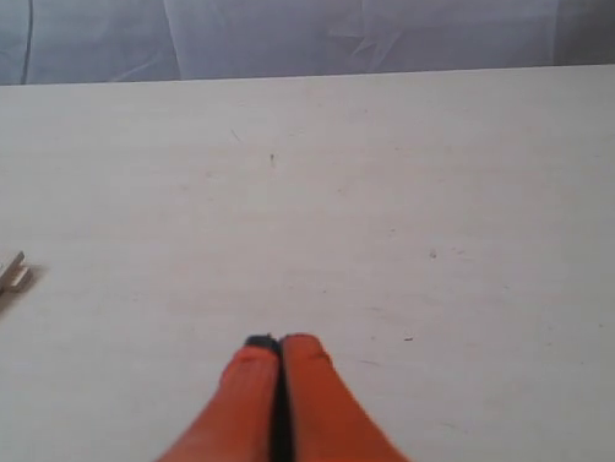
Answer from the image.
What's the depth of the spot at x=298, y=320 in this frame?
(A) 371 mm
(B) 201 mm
(A) 371 mm
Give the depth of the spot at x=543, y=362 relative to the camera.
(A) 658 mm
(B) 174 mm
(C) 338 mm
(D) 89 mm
(C) 338 mm
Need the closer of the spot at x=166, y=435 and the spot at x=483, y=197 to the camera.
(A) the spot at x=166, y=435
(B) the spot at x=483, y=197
(A) the spot at x=166, y=435
